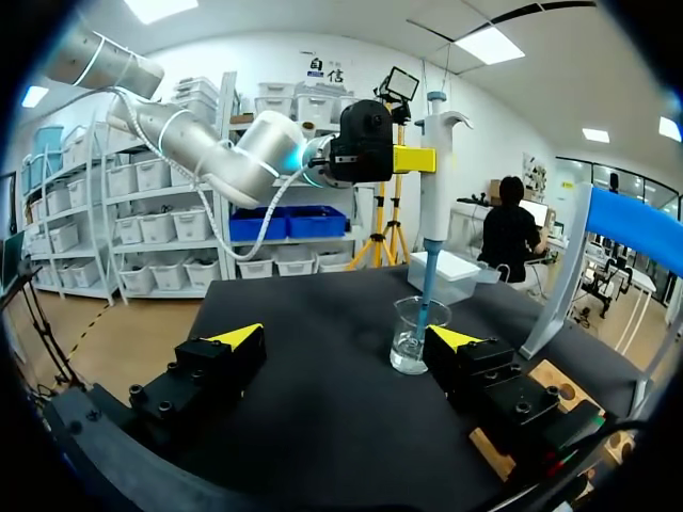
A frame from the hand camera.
Is pixel 527,194 nearer the camera than pixel 308,329, or is it the reverse?
A. pixel 308,329
B. pixel 527,194
A
Tell me whether pixel 499,97 is closer to the camera than pixel 501,211.
A. Yes
B. No
B
Please determine whether pixel 442,312 is closer to the camera than pixel 256,192.
A. No
B. Yes
B
What's the camera depth reading for pixel 267,174?
A. 70 centimeters
B. 34 centimeters
B
What distance separates pixel 256,192 from pixel 308,329?
A. 23 centimeters
B. 12 centimeters
C. 17 centimeters
D. 33 centimeters
A
